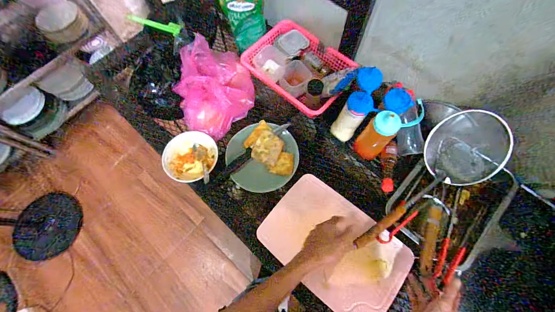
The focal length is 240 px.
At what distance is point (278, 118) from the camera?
29.32 inches

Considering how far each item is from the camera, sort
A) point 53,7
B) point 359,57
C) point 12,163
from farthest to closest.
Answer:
point 12,163
point 53,7
point 359,57

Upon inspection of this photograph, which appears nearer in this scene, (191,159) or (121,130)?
(191,159)

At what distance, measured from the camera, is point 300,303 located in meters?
0.550

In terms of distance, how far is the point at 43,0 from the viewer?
1276mm

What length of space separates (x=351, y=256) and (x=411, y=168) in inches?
10.75

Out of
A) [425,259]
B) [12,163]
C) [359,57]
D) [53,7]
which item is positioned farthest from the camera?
[12,163]

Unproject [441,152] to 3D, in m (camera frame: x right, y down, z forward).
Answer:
(0.432, -0.010, 0.635)

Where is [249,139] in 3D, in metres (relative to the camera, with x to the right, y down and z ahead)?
(-0.083, -0.047, 0.705)

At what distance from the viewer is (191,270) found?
134.4 cm

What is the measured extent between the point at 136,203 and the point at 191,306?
68.8cm

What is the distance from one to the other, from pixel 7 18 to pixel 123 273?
1458 mm

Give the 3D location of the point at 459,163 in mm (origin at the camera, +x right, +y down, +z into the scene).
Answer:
(467, 20, 620)

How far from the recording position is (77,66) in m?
1.451

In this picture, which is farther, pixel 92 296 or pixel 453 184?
pixel 92 296

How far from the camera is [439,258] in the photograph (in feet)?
1.756

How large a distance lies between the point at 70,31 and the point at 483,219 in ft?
6.570

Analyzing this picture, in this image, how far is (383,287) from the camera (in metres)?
0.582

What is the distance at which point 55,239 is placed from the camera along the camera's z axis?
1384mm

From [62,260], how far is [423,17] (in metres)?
1.959

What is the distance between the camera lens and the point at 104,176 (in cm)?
152.8

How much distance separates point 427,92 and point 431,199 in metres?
0.283

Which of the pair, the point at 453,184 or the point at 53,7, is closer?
the point at 453,184
